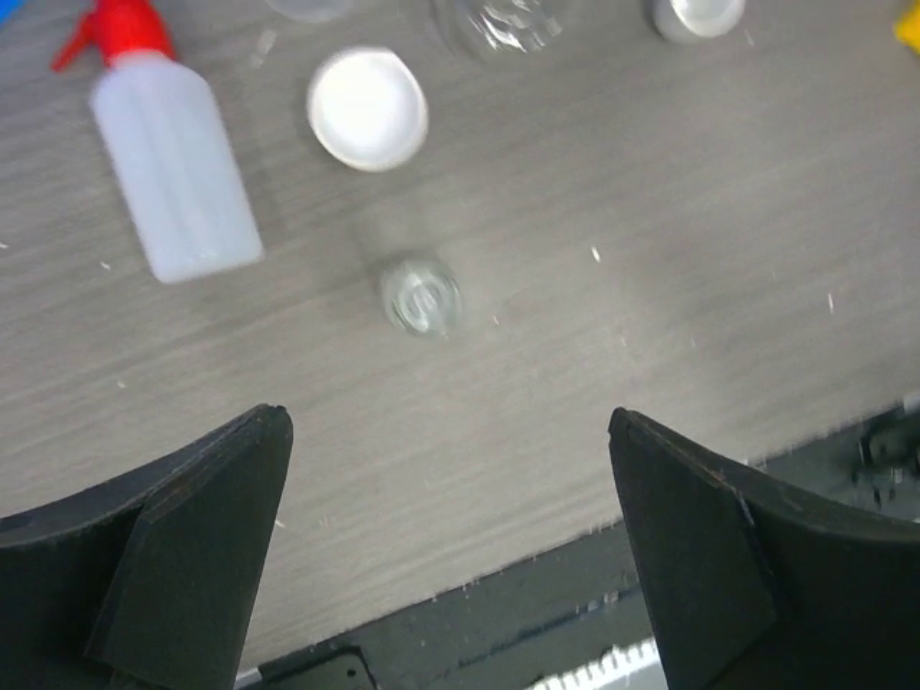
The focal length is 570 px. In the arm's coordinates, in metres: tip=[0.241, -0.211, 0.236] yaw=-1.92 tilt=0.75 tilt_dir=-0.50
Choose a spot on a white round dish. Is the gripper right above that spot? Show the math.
White round dish: pixel (368, 108)
Spot straight below the gripper: (401, 330)
Gap right in the picture ~ -0.020 m
Gap up in the picture ~ 0.131 m
Picture right, in the arm's axes = (cos(yaw), sin(yaw)) = (cos(-1.92), sin(-1.92)) = (-0.342, -0.940)
Picture up, in the arm's axes = (-sin(yaw), cos(yaw)) = (0.940, -0.342)
Move = gap right * picture right + gap up * picture up = -0.020 * (-0.342, -0.940) + 0.131 * (0.940, -0.342) = (0.130, -0.026) m
Target = tip + move = (0.241, -0.211) + (0.130, -0.026) = (0.371, -0.237) m
Length of the move = sqrt(0.130**2 + (-0.026)**2) = 0.133 m
Lined up (within 0.02 m)? 0.133 >= 0.02, so no
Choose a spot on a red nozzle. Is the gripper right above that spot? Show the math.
Red nozzle: pixel (130, 29)
Spot straight below the gripper: (401, 330)
Gap right in the picture ~ -0.137 m
Gap up in the picture ~ 0.157 m
Picture right, in the arm's axes = (cos(yaw), sin(yaw)) = (cos(-1.92), sin(-1.92)) = (-0.342, -0.940)
Picture up, in the arm's axes = (-sin(yaw), cos(yaw)) = (0.940, -0.342)
Move = gap right * picture right + gap up * picture up = -0.137 * (-0.342, -0.940) + 0.157 * (0.940, -0.342) = (0.194, 0.075) m
Target = tip + move = (0.241, -0.211) + (0.194, 0.075) = (0.435, -0.136) m
Length of the move = sqrt(0.194**2 + 0.075**2) = 0.208 m
Lined up (within 0.02 m)? 0.208 >= 0.02, so no
